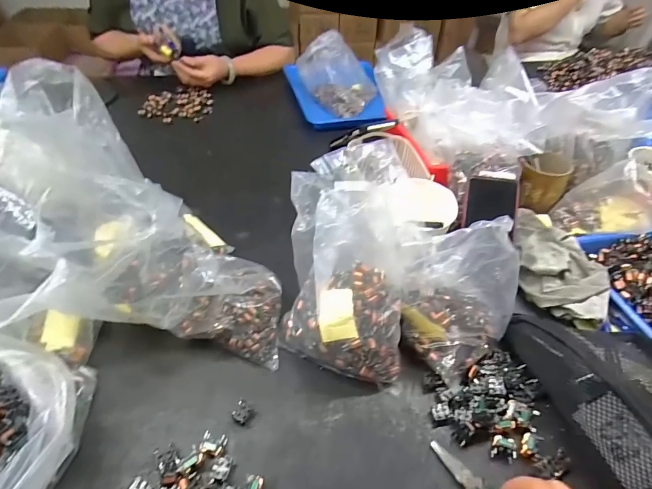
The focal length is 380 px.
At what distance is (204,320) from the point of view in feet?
1.489

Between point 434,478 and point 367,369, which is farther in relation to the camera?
point 367,369

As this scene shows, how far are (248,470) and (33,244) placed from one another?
288 mm

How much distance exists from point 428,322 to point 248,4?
3.127 feet

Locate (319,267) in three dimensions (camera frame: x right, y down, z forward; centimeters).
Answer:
(-0.6, 2.4, 40.5)

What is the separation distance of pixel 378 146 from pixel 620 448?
40.4 centimetres

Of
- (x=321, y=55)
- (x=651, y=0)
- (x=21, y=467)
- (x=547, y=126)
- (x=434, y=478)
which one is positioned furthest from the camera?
(x=651, y=0)

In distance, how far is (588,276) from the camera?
1.654ft

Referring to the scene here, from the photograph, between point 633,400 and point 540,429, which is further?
point 540,429

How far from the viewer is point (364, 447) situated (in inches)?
14.84

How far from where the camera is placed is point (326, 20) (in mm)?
2277

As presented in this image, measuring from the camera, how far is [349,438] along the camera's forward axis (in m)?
0.383

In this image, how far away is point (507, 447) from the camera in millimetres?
365

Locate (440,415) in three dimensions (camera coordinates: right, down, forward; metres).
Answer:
(0.121, 0.180, 0.395)

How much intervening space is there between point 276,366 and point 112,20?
1.021 meters

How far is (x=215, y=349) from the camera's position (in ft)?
1.522

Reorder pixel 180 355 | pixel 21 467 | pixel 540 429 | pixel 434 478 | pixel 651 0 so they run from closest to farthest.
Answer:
pixel 21 467 < pixel 434 478 < pixel 540 429 < pixel 180 355 < pixel 651 0

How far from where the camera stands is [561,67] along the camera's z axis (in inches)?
42.25

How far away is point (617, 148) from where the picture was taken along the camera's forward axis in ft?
2.192

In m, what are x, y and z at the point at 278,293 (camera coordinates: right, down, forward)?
(-0.056, 0.060, 0.470)

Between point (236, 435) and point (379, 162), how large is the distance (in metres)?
0.354

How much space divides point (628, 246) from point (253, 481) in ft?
1.963

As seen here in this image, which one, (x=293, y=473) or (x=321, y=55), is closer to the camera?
(x=293, y=473)
